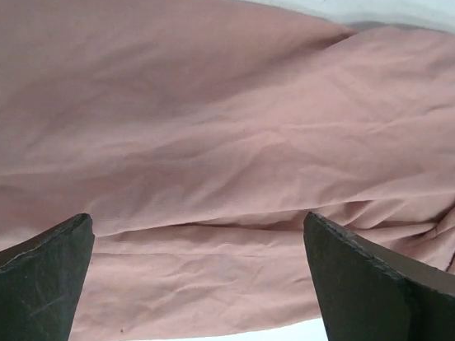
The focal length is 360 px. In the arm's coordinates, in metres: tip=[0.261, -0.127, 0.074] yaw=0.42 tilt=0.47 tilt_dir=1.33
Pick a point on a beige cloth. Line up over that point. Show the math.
Beige cloth: pixel (192, 115)
Spot straight below the gripper: (167, 163)
Error right in the image ~ 0.014 m
Error up in the image ~ 0.026 m
Image right, in the arm's axes = (cos(yaw), sin(yaw)) = (cos(0.42), sin(0.42)) = (0.913, 0.408)
Image up, in the arm's axes = (-sin(yaw), cos(yaw)) = (-0.408, 0.913)
Move = error right * image right + error up * image up = 0.014 * (0.913, 0.408) + 0.026 * (-0.408, 0.913) = (0.002, 0.029) m
New position = tip + move = (0.261, -0.127) + (0.002, 0.029) = (0.263, -0.098) m
Distance to move = sqrt(0.002**2 + 0.029**2) = 0.029 m
Lined up already (within 0.02 m)? 0.029 >= 0.02, so no
